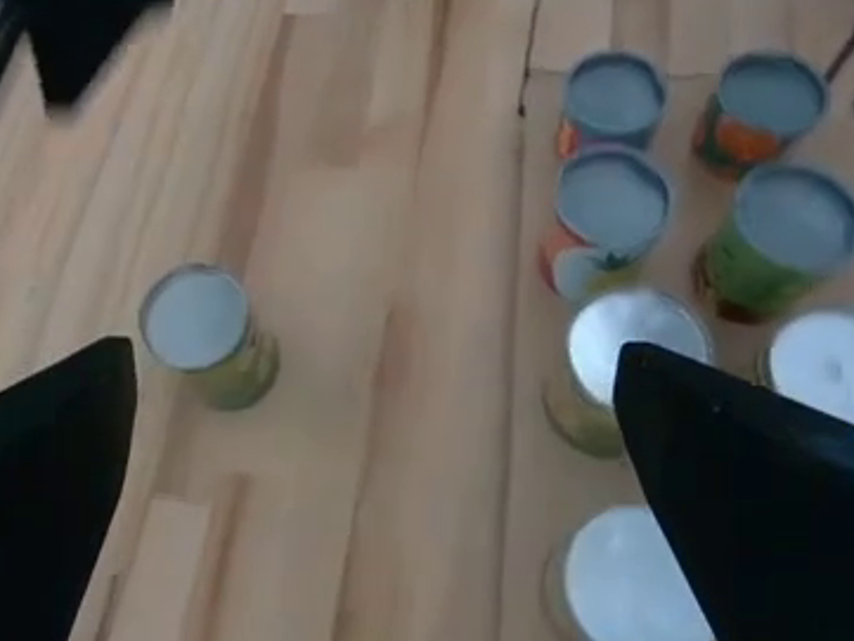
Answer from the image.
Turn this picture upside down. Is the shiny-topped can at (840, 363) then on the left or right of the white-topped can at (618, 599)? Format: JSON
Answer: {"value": "left"}
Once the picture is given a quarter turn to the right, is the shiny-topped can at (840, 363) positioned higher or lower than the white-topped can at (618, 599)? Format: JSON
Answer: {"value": "lower"}
